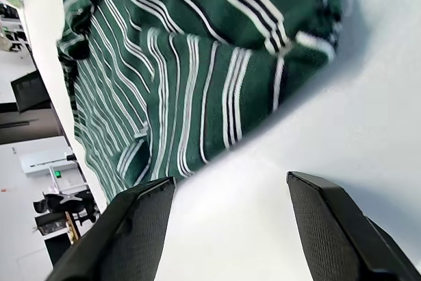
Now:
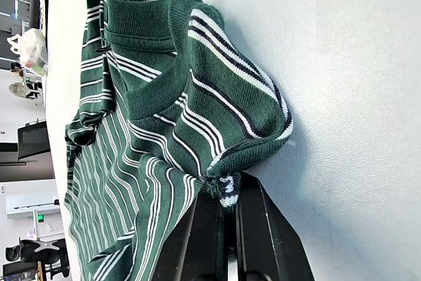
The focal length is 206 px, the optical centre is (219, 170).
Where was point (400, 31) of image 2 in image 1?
out of view
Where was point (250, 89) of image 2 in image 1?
out of view
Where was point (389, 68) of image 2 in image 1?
out of view
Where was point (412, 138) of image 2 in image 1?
out of view
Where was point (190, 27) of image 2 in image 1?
out of view
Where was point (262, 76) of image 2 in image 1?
out of view
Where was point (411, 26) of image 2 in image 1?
out of view
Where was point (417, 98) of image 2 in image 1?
out of view
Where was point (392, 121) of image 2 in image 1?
out of view
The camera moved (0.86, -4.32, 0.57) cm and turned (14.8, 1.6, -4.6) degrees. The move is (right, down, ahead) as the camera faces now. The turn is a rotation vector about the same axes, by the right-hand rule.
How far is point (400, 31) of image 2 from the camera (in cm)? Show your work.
Same point in image 1: out of view, so can't triangulate
Estimated depth ≈ 6.5 cm
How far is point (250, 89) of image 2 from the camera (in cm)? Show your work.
Same point in image 1: out of view, so can't triangulate
Estimated depth ≈ 8.5 cm
